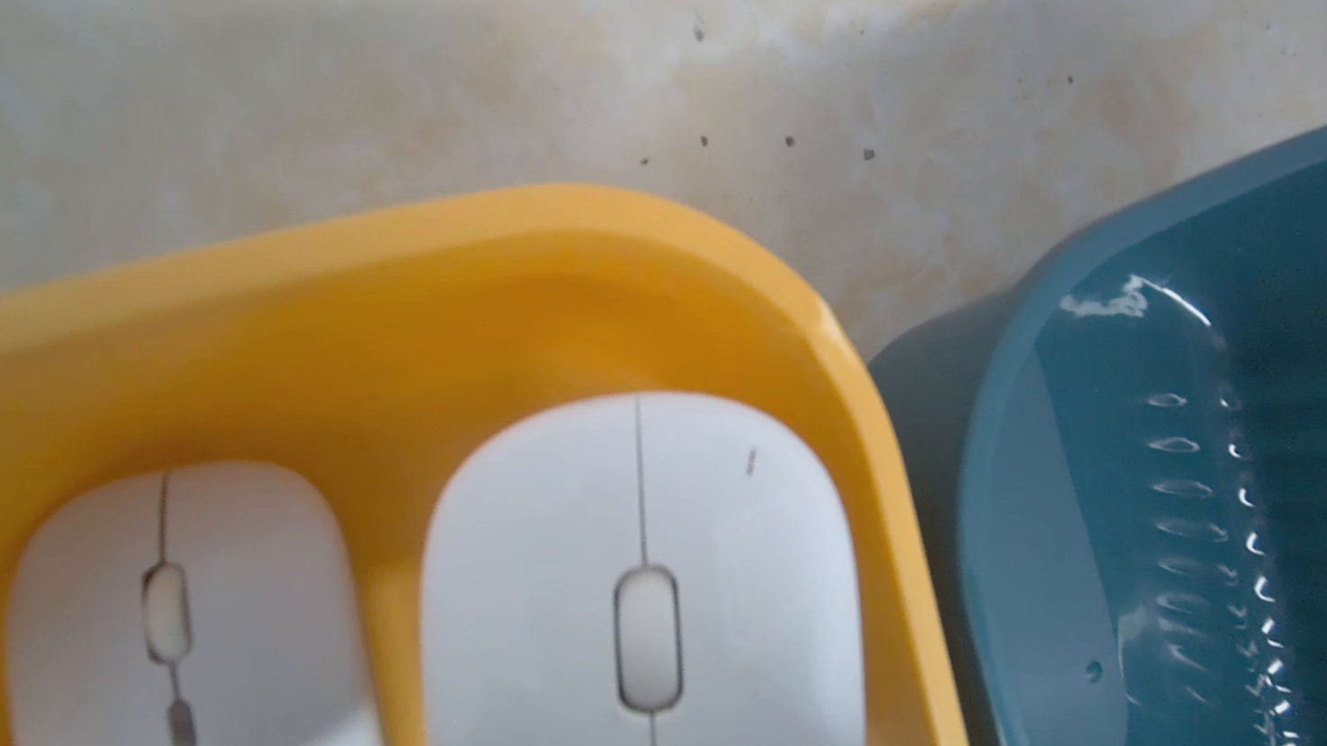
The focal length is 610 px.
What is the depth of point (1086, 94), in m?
0.173
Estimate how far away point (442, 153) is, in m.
0.131
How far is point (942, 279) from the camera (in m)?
0.163
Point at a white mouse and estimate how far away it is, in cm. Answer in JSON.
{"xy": [641, 610], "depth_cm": 6.8}
